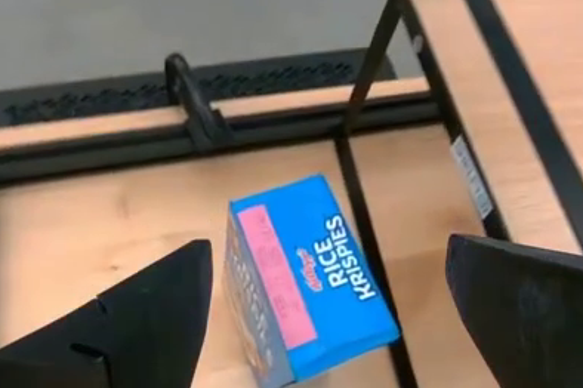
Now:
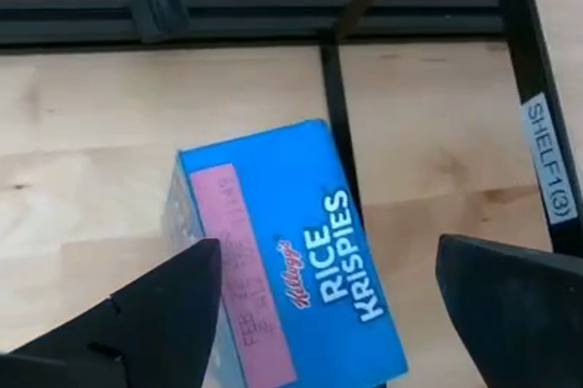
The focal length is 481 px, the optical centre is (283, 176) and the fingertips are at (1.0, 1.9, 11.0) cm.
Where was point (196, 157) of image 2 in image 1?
[241, 204]
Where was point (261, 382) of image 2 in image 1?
[293, 341]
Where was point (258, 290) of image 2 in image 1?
[287, 281]
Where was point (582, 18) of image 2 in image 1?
[482, 90]
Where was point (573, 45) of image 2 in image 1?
[479, 104]
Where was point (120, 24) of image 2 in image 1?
[182, 142]
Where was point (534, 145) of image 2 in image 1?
[463, 170]
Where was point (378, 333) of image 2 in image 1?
[372, 308]
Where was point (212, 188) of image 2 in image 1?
[252, 220]
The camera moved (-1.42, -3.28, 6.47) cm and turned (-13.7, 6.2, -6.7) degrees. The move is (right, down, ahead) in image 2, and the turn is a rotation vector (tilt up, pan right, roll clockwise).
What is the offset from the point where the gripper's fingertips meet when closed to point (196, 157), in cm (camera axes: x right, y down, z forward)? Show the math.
Same point in image 1: (241, 204)
Lens distortion: small
With the camera's turn undone = (241, 204) rotated by (13.7, -6.2, 6.7) degrees = (190, 79)
Shift in y = 79 - 157 = -78 px
Pixels from centre = 79 - 176 = -97 px
Depth = (focal length * move down - pixels from centre * move ahead) / shift = (481 * (-3.28) - (-97) * 6.47) / (-78) = (-1577.68 - (-627.59)) / (-78) = -950.09 / (-78) = 12.2 cm
Right of the camera = (x - centre x) * depth / focal length = (196 - 283) * 12.2 / 481 = -2.2 cm
Down from the camera = (y - centre y) * depth / focal length = (157 - 176) * 12.2 / 481 = -0.5 cm
From the fingertips = (right, down, depth) - fingertips = (-2.2, -0.5, 12.2) - (1.0, 1.9, 11.0) = (-3.2, -2.4, 1.2) cm
Would closing now pinch that exact spot? no
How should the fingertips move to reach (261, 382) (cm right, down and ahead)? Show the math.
Same point in image 1: (293, 341)
Lens distortion: small
With the camera's turn undone = (293, 341) rotated by (13.7, -6.2, 6.7) degrees = (230, 218)
Shift in y = 218 - 382 = -164 px
Pixels from centre = 218 - 176 = 42 px
Depth = (focal length * move down - pixels from centre * move ahead) / shift = (481 * (-3.28) - 42 * 6.47) / (-164) = (-1577.68 - 271.74) / (-164) = -1849.42 / (-164) = 11.3 cm
Right of the camera = (x - centre x) * depth / focal length = (261 - 283) * 11.3 / 481 = -0.5 cm
Down from the camera = (y - centre y) * depth / focal length = (382 - 176) * 11.3 / 481 = 4.8 cm
From the fingertips = (right, down, depth) - fingertips = (-0.5, 4.8, 11.3) - (1.0, 1.9, 11.0) = (-1.5, 2.9, 0.3) cm
Would closing now pinch that exact spot? no
